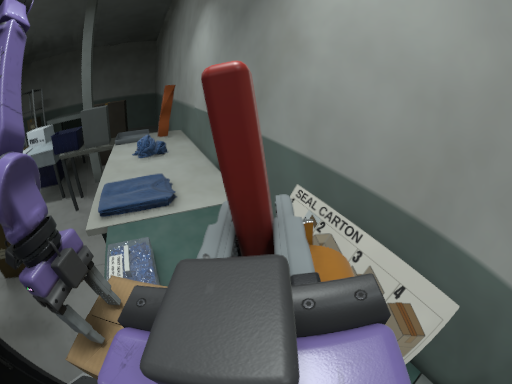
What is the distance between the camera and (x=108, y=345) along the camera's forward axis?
0.617ft

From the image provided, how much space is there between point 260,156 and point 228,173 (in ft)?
0.06

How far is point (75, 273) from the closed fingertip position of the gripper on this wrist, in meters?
0.21

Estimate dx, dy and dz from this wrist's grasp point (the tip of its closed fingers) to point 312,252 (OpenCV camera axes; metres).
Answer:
(0.043, 0.032, 0.005)

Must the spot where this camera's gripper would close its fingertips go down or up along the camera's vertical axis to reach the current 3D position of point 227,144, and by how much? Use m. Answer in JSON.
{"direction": "up", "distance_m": 0.037}

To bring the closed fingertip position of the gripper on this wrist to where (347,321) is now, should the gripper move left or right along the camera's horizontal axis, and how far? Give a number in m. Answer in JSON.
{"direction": "right", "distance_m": 0.026}

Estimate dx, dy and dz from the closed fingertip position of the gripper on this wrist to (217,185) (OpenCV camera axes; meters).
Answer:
(-0.192, -0.048, 0.893)

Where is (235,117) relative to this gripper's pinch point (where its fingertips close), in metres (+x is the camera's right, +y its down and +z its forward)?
(-0.010, -0.048, -0.069)

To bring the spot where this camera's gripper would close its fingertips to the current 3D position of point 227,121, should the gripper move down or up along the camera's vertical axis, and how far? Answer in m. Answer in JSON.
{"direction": "up", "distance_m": 0.046}

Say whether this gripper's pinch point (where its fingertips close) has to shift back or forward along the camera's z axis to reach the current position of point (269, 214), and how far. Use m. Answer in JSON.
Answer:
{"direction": "back", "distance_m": 0.044}

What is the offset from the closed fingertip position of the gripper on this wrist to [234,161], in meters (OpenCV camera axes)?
(-0.011, -0.030, -0.060)

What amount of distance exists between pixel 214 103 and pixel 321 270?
0.13 m

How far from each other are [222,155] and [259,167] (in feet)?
0.06

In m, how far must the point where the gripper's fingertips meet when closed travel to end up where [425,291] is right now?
0.30

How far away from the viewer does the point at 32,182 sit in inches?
5.63

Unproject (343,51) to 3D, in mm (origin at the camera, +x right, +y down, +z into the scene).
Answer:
(199, -320, 389)

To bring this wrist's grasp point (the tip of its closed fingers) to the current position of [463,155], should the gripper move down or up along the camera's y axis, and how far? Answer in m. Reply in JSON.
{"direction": "up", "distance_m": 0.075}

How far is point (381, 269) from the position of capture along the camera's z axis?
0.30 meters

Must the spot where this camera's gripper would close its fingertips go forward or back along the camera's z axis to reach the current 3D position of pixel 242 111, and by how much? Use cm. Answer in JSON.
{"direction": "back", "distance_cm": 7.0}

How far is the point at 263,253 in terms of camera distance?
0.403 feet
